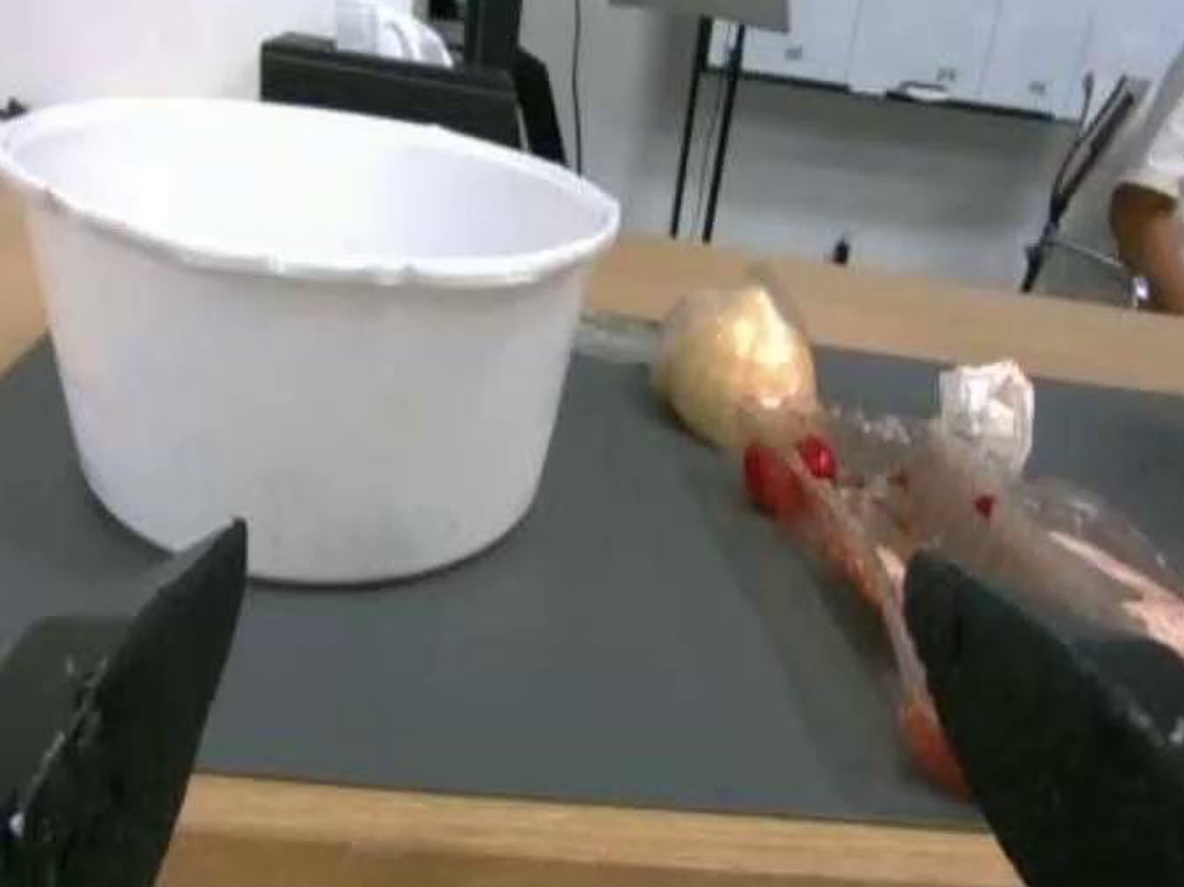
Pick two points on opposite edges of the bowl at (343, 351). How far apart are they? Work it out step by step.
True size ≈ 17.7 cm
Edge pixels: (47, 309), (564, 384)
Apparent size = √((564 - 47)² + (384 - 309)²) = 522 px
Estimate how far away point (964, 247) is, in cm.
309.3
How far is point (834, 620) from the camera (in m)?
0.332
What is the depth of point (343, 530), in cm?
28.4
